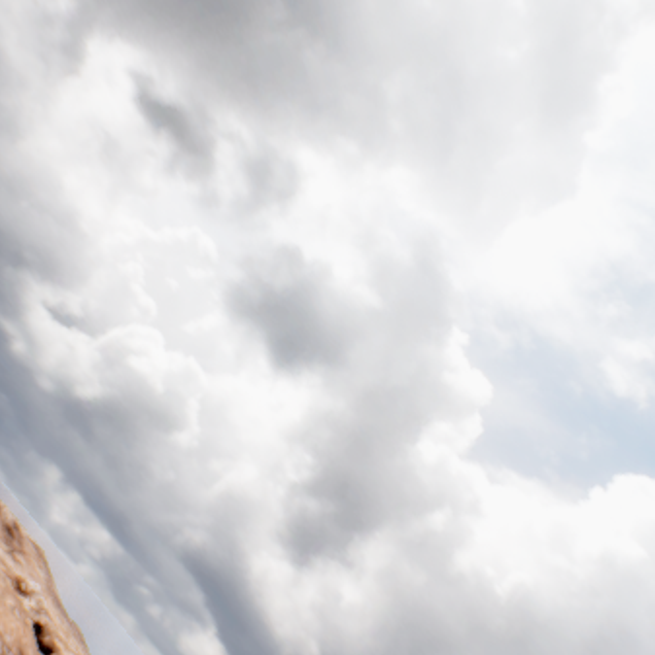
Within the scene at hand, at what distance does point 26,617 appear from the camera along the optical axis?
1355 inches

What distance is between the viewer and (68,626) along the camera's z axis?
59109 millimetres

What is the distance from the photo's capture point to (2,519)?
5722 cm

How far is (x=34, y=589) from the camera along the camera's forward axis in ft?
152

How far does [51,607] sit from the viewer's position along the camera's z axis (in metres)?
56.9
